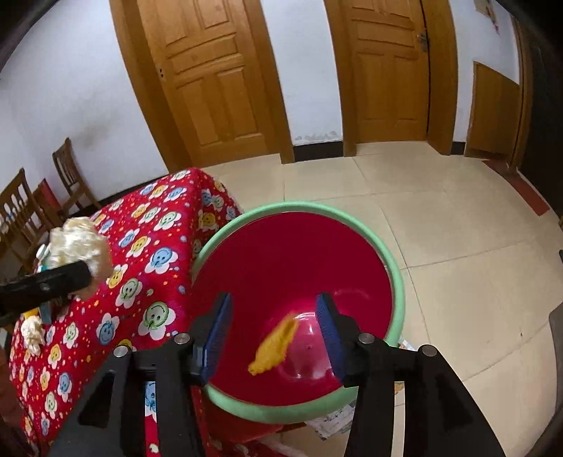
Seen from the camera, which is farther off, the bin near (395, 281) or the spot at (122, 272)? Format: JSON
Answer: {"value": "spot at (122, 272)"}
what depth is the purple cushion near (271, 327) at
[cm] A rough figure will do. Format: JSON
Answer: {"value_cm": null}
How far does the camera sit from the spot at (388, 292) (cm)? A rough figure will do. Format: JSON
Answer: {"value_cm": 19}
